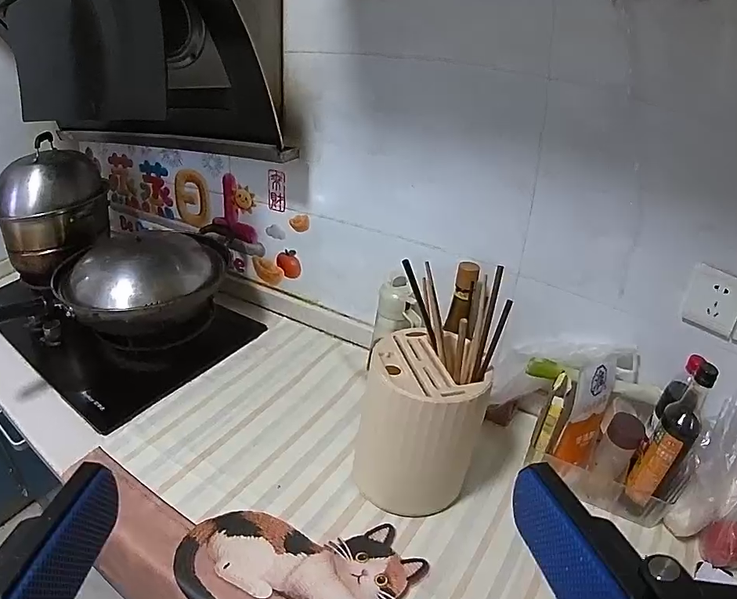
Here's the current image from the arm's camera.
**Depth reading at the spot at pixel x=241, y=519?
(a) 55 cm (b) 38 cm**
a

**depth of the spot at pixel x=157, y=409
(a) 146 cm (b) 70 cm**
b

**Check: the spot at pixel x=259, y=354 nearer than 60 cm to camera?
(a) No (b) Yes**
a

**Could you check if the spot at pixel x=279, y=34 is closer to the camera than 100 cm?
(a) Yes (b) No**
a

**How far away from the viewer does the spot at pixel x=634, y=497 sit?
(a) 56 cm (b) 83 cm (c) 122 cm**
a

**Quick one: depth of the spot at pixel x=535, y=120?
(a) 215 cm (b) 92 cm (c) 60 cm (d) 141 cm**
c

**depth of the spot at pixel x=93, y=197
(a) 95 cm (b) 161 cm**
a

**Compute the norm of the vector from the spot at pixel x=93, y=197 to the spot at pixel x=157, y=409.
(a) 35 cm (b) 56 cm (c) 89 cm (d) 142 cm**
b

